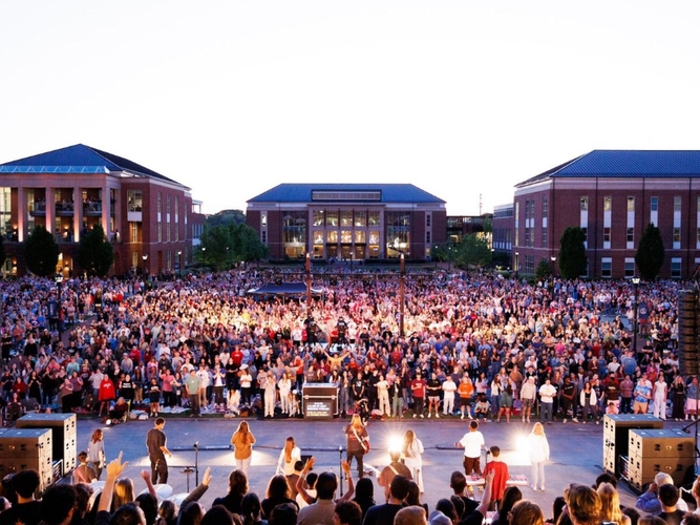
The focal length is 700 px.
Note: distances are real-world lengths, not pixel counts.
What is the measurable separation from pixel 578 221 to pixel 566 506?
63239 millimetres

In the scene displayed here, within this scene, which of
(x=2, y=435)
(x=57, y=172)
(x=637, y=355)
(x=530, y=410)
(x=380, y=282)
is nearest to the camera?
(x=2, y=435)

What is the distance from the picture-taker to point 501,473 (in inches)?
390

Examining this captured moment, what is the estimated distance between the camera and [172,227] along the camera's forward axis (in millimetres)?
78492

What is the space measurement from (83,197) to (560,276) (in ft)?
144

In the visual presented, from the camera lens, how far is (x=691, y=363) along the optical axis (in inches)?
517

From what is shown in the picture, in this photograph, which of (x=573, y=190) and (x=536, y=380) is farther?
(x=573, y=190)

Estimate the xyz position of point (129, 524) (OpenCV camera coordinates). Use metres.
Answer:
(-1.62, 1.92, 5.14)

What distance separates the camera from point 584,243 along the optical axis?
6559 centimetres

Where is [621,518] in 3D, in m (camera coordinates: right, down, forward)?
(2.37, 2.23, 6.14)

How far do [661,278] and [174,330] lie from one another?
2030 inches

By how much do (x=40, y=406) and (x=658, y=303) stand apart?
29546 mm

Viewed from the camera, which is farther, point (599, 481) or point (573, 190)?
point (573, 190)

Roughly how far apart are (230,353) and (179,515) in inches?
642

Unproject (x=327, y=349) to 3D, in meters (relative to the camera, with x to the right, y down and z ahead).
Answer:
(-0.76, 2.98, 24.17)

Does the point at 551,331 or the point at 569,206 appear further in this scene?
the point at 569,206

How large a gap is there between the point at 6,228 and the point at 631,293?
2118 inches

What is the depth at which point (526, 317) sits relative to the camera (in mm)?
30255

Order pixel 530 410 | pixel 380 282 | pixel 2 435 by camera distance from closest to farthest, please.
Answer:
pixel 2 435 → pixel 530 410 → pixel 380 282

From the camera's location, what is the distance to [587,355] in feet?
71.7

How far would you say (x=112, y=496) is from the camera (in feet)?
26.9

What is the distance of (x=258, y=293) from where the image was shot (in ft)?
136

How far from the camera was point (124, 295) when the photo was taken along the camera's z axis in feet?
128
